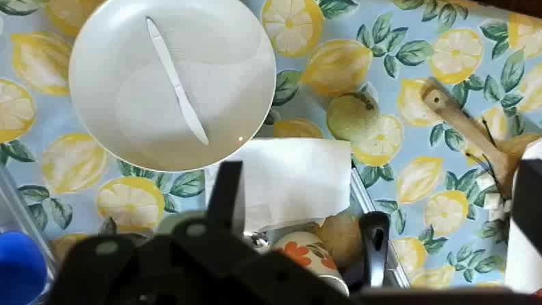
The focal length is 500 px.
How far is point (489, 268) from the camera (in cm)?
80.5
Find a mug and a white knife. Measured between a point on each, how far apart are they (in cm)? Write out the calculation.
Mug: at (301, 246), depth ≈ 64.9 cm
White knife: at (188, 111), depth ≈ 57.7 cm
Difference across the image ≈ 21.8 cm
Depth difference = 64.9 - 57.7 = 7.2 cm
Distance = sqrt(difference across the image^2 + depth difference^2) = sqrt(21.8^2 + 7.2^2) = 23.0 cm
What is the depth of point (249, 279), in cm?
9.0
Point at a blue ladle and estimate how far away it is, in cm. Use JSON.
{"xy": [5, 275], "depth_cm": 52.7}
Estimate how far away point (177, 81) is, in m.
0.562
